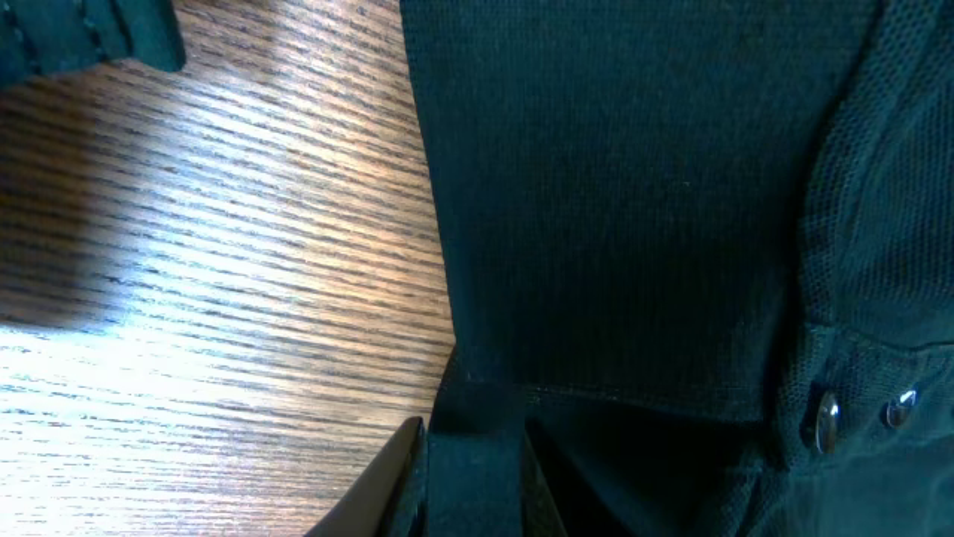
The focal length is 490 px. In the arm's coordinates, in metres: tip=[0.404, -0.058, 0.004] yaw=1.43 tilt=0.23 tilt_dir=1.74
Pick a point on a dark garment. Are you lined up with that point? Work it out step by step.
Dark garment: pixel (690, 149)
Spot straight below the gripper: (461, 405)
Gap right in the image ~ 0.034 m
Gap up in the image ~ 0.056 m
Image right, in the arm's axes = (cos(yaw), sin(yaw)) = (cos(1.43), sin(1.43)) = (0.140, 0.990)
Image up, in the arm's axes = (-sin(yaw), cos(yaw)) = (-0.990, 0.140)
Move = gap right * image right + gap up * image up = 0.034 * (0.140, 0.990) + 0.056 * (-0.990, 0.140) = (-0.051, 0.042) m
New position = tip + move = (0.404, -0.058) + (-0.051, 0.042) = (0.353, -0.016) m
Distance to move = sqrt((-0.051)**2 + 0.042**2) = 0.066 m
Lined up (within 0.02 m)? 0.066 >= 0.02, so no
